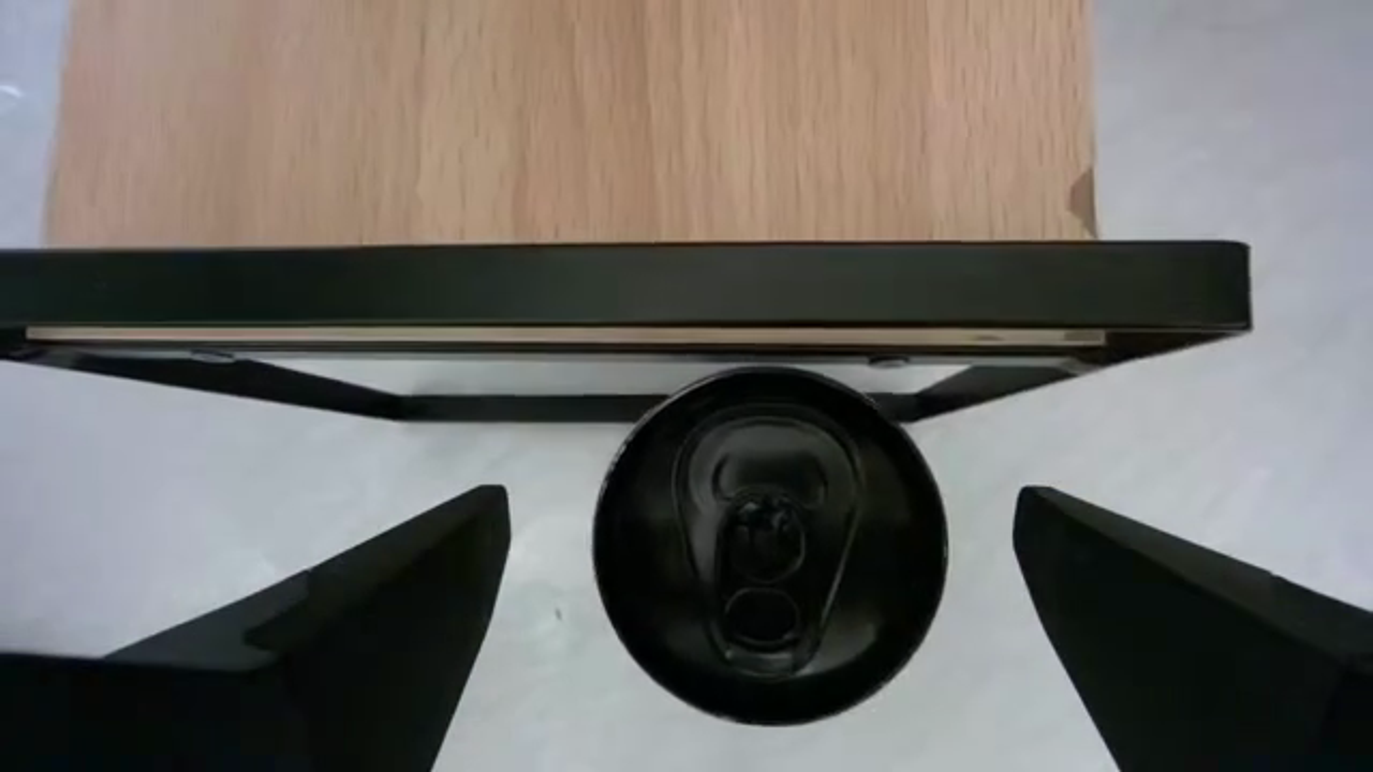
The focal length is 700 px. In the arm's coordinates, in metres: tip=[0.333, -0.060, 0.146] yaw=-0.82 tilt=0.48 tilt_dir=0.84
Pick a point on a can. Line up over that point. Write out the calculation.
Can: pixel (769, 541)
Going straight down, the gripper lands at: (757, 514)
Error right in the image: about 0.002 m
Error up in the image: about -0.003 m
Image right, in the arm's axes = (cos(yaw), sin(yaw)) = (cos(-0.82), sin(-0.82)) = (0.682, -0.731)
Image up, in the arm's axes = (-sin(yaw), cos(yaw)) = (0.731, 0.682)
Move = error right * image right + error up * image up = 0.002 * (0.682, -0.731) + (-0.003) * (0.731, 0.682) = (-0.001, -0.004) m
Goal = tip + move = (0.333, -0.060) + (-0.001, -0.004) = (0.332, -0.064) m
Length of the move = sqrt((-0.001)^2 + (-0.004)^2) = 0.004 m
Already lined up (within 0.02 m)? 0.004 < 0.02, so yes
